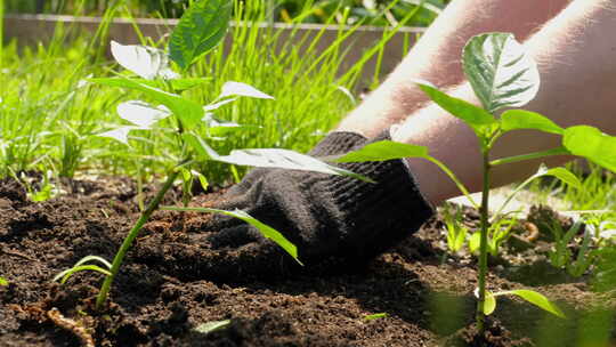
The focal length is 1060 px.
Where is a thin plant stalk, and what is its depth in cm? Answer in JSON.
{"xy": [484, 242], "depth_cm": 70.8}
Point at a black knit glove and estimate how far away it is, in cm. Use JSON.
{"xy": [314, 217], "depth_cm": 93.4}
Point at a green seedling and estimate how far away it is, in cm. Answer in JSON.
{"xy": [566, 253], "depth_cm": 101.8}
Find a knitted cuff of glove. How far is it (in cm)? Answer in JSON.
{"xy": [380, 202], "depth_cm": 93.7}
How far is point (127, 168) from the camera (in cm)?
129.7
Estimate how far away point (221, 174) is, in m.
1.225
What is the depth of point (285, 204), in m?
0.936
